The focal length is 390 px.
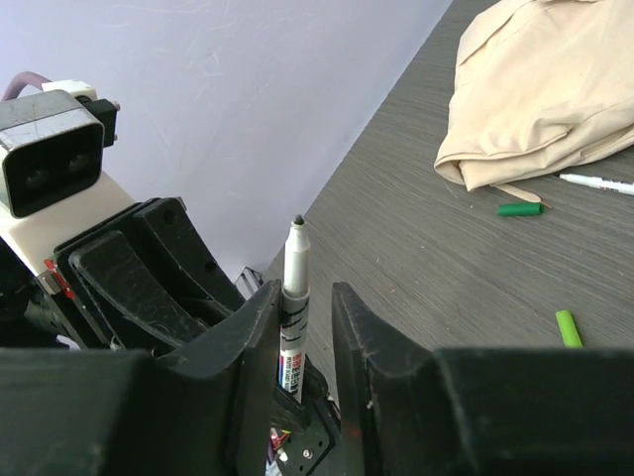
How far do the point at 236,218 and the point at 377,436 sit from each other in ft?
2.265

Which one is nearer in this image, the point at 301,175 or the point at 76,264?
the point at 76,264

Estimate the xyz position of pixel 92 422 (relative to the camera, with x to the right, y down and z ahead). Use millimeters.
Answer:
(-17, 14, 31)

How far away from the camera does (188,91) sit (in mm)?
603

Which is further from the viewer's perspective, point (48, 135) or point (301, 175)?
point (301, 175)

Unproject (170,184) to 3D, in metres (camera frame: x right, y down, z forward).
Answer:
(-0.237, -0.097, 0.654)

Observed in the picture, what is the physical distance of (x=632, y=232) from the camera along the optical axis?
0.320 meters

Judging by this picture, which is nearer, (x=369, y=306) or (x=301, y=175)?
(x=369, y=306)

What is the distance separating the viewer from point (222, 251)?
0.749 meters

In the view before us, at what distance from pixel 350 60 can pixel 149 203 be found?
60.1 cm

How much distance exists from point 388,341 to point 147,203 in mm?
151

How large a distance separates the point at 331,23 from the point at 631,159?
0.492 metres

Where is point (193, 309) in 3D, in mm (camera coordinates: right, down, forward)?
(-57, 33, 189)

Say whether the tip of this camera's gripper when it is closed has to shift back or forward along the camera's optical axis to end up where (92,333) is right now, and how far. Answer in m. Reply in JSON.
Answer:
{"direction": "forward", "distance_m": 0.033}

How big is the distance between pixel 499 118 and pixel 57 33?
22.14 inches

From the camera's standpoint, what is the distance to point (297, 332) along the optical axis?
5.68 inches

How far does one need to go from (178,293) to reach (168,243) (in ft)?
0.087

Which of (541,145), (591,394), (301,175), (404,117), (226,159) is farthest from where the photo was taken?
(301,175)

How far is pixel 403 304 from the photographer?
1.517 feet

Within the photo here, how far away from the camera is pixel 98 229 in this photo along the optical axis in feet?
0.572

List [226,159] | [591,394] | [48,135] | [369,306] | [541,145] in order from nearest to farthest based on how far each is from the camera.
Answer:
[591,394] → [48,135] → [541,145] → [369,306] → [226,159]

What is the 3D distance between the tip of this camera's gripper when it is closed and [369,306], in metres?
0.365

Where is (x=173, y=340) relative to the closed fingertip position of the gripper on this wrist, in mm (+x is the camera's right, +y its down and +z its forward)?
(-57, 24, 16)

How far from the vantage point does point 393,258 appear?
1.656 ft

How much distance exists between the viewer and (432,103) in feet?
1.880

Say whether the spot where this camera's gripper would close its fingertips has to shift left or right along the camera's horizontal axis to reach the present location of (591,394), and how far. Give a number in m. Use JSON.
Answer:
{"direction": "right", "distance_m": 0.026}

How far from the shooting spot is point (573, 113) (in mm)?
351
